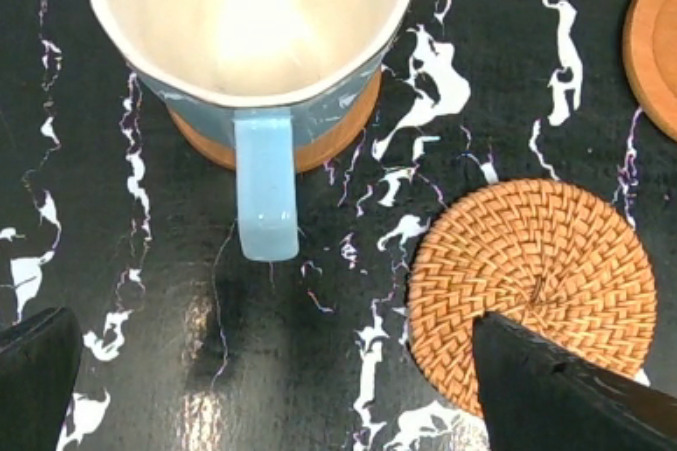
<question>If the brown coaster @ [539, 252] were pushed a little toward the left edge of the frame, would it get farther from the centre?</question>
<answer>no</answer>
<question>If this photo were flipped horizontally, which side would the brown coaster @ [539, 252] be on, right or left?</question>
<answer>left</answer>
